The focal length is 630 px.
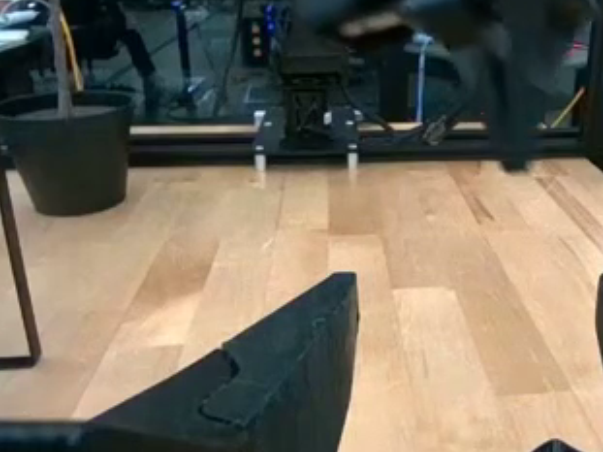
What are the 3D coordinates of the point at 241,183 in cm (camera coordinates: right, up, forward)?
(-6.3, 4.8, 72.1)

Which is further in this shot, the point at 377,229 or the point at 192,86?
the point at 192,86

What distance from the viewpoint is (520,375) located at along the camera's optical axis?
0.375 metres

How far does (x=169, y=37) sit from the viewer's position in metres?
3.290

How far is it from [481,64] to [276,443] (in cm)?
22.3

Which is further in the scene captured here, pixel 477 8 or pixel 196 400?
pixel 477 8

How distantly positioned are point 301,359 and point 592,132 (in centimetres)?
76.3

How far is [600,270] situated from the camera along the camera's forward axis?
49.0cm

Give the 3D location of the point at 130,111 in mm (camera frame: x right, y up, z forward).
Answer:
(-167, 116, 668)

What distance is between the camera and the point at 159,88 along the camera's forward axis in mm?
3383

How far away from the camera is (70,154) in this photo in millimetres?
617

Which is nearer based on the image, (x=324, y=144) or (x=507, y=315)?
(x=507, y=315)

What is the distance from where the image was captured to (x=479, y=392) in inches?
14.40

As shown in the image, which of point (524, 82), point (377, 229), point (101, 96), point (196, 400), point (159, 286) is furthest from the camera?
point (101, 96)

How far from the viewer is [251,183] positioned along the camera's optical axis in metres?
0.720

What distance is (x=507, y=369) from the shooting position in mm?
382

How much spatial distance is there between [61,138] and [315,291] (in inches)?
22.04

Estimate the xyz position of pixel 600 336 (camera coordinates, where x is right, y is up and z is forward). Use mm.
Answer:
(49, -19, 98)

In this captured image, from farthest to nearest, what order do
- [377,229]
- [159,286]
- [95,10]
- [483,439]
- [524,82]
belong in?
[95,10], [377,229], [159,286], [483,439], [524,82]

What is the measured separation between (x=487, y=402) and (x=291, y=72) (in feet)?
1.548

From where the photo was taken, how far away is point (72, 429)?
38 millimetres

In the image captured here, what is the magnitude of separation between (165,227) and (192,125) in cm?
27.3

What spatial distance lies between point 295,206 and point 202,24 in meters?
2.838
